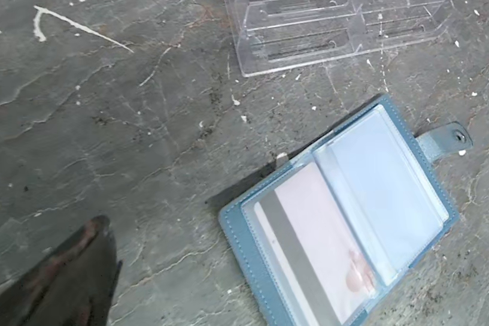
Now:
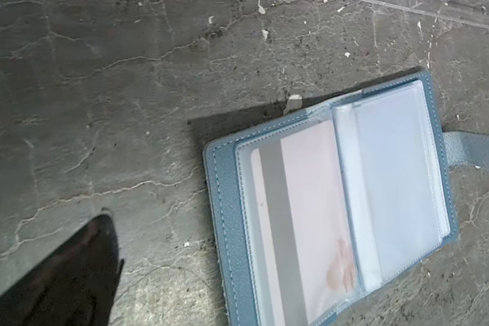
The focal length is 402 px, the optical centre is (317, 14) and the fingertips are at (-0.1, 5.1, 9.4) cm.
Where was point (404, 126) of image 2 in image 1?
[378, 144]
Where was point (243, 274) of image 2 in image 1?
[274, 298]
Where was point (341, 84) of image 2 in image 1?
[316, 132]
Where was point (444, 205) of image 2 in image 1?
[437, 196]
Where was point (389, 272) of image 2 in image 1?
[403, 265]
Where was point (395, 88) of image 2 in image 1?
[360, 118]
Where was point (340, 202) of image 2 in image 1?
[340, 221]
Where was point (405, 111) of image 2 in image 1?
[375, 133]
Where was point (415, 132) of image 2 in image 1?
[389, 145]
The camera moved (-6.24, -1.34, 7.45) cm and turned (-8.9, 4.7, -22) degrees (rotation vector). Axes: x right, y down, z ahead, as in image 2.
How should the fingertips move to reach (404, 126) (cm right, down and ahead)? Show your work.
Same point in image 1: (378, 144)
Lens distortion: small
Without the rotation = (378, 144) rotated by (8.9, -4.7, 22) degrees = (304, 85)
Shift in x = 304 − 404 = -100 px
Pixels from centre = 304 − 317 = -13 px
Depth = (focal length × move right − pixels from centre × move ahead) ÷ shift = (402 × (-6.24) − (-13) × 7.45) ÷ (-100) = (-2508.48 − (-96.85)) ÷ (-100) = -2411.63 ÷ (-100) = 24.1 cm
Right of the camera ≈ 5.2 cm
Down from the camera ≈ 6.2 cm
From the fingertips = (right, down, depth) − fingertips = (5.2, 6.2, 24.1) − (-0.1, 5.1, 9.4) = (5.3, 1.1, 14.7) cm
Would the fingertips close on that exact spot? no
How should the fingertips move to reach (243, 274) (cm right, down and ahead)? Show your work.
Same point in image 1: (274, 298)
Lens distortion: small
Without the rotation = (274, 298) rotated by (8.9, -4.7, 22) degrees = (160, 180)
Shift in y = 180 − 274 = -94 px
Pixels from centre = 180 − 14 = 166 px
Depth = (focal length × move down − pixels from centre × move ahead) ÷ shift = (402 × (-1.34) − 166 × 7.45) ÷ (-94) = (-538.68 − 1236.7) ÷ (-94) = -1775.38 ÷ (-94) = 18.9 cm
Right of the camera ≈ -3.5 cm
Down from the camera ≈ 11.4 cm
From the fingertips = (right, down, depth) − fingertips = (-3.5, 11.4, 18.9) − (-0.1, 5.1, 9.4) = (-3.4, 6.3, 9.5) cm
Would the fingertips close on that exact spot? no
